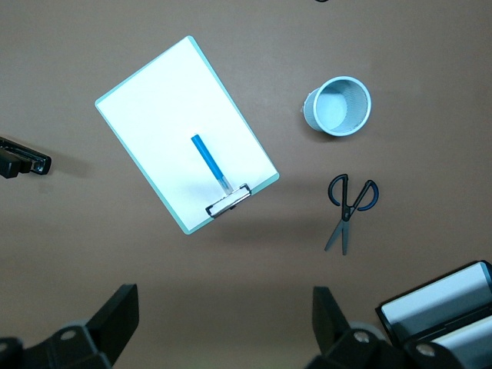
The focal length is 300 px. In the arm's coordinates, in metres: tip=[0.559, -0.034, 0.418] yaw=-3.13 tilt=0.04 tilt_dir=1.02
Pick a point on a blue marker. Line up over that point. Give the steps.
Blue marker: pixel (217, 173)
Where the gripper would land: (244, 185)
Error right in the picture: about -0.049 m
Error up in the picture: about 0.025 m
Picture right, in the arm's axes = (cos(yaw), sin(yaw)) = (cos(-3.13), sin(-3.13)) = (-1.000, -0.012)
Picture up, in the arm's axes = (-sin(yaw), cos(yaw)) = (0.012, -1.000)
Move = error right * picture right + error up * picture up = -0.049 * (-1.000, -0.012) + 0.025 * (0.012, -1.000) = (0.049, -0.024) m
New position = tip + move = (0.559, -0.034) + (0.049, -0.024) = (0.608, -0.058) m
Distance to move = sqrt(0.049^2 + (-0.024)^2) = 0.055 m
Lined up before the move (within 0.02 m)? 0.055 >= 0.02, so no
